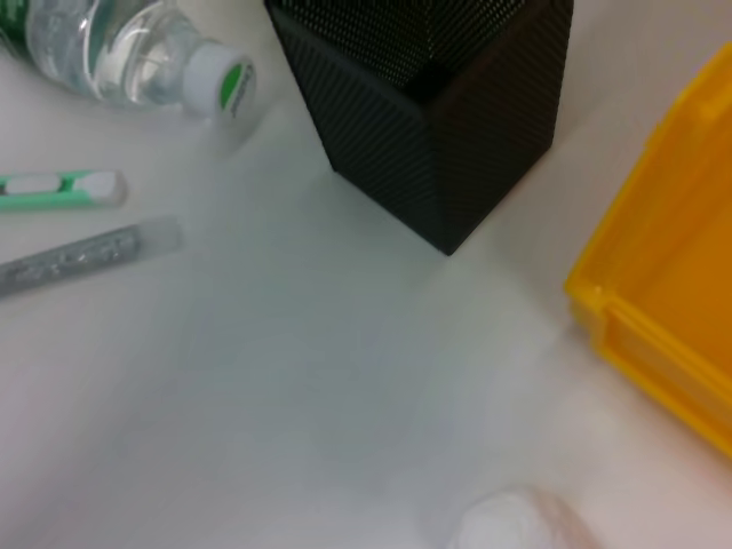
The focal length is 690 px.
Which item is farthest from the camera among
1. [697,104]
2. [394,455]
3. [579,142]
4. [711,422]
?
[579,142]

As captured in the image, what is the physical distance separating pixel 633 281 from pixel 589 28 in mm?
139

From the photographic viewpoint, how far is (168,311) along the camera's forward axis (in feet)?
1.00

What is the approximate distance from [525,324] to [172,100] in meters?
0.19

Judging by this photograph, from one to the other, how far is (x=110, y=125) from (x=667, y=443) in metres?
0.29

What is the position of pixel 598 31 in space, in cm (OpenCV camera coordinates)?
(10.5, -11.4, 32.7)

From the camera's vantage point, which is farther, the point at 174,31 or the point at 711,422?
the point at 174,31

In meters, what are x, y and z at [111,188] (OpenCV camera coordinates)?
(-0.121, -0.041, 0.323)

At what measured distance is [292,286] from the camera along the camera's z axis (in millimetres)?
300

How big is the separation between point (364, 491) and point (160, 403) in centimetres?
9.3

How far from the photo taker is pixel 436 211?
0.854ft

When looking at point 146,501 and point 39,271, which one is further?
point 39,271

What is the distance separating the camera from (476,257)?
0.29 metres

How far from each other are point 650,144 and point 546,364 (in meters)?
0.11

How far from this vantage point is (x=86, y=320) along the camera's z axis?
0.31 metres

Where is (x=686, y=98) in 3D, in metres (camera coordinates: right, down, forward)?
(0.078, -0.044, 0.175)

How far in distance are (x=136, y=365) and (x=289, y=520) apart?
0.09 m

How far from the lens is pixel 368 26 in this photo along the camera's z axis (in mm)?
272

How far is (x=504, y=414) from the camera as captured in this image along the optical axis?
26.6 cm

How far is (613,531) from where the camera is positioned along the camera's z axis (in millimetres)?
245

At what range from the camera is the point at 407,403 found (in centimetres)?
27.3

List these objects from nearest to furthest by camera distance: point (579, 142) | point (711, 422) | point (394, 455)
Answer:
1. point (711, 422)
2. point (394, 455)
3. point (579, 142)
